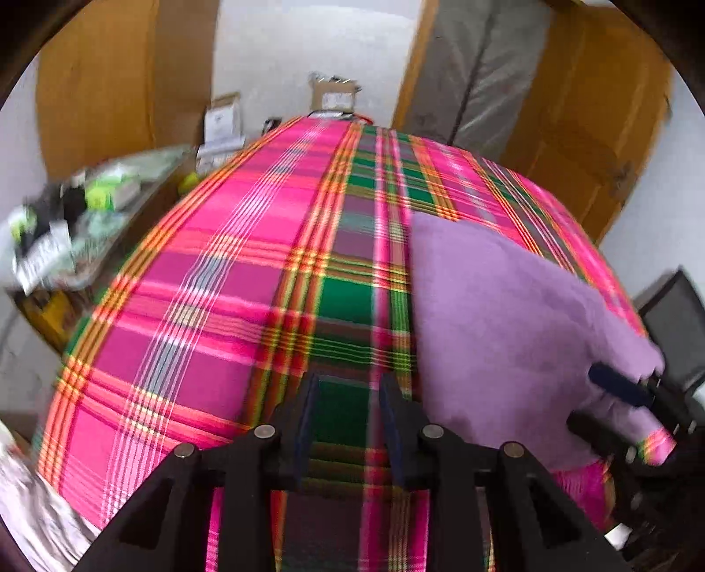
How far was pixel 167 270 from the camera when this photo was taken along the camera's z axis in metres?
0.167

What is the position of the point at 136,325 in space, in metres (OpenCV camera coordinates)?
(-0.139, 0.011, 0.135)

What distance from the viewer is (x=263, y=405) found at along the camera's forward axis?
126 millimetres

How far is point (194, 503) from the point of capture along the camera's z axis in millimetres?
48

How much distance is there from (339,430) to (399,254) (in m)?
0.152

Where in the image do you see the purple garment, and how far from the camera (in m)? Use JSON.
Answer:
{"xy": [507, 317], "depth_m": 0.157}

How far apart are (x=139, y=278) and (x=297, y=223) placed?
14.2 centimetres

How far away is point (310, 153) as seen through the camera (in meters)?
0.349

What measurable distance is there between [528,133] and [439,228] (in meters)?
1.690

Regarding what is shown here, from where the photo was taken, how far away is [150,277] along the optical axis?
16.0 cm

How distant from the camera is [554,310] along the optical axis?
0.165 metres

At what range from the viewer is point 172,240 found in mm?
188

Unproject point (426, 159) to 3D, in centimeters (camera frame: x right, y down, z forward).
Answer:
(13.9, -27.2, 42.3)

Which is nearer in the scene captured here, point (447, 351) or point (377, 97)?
point (447, 351)

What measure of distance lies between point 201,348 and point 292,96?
4.577 feet

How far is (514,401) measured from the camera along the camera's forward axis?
4.73 inches

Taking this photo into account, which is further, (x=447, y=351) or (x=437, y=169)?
(x=437, y=169)
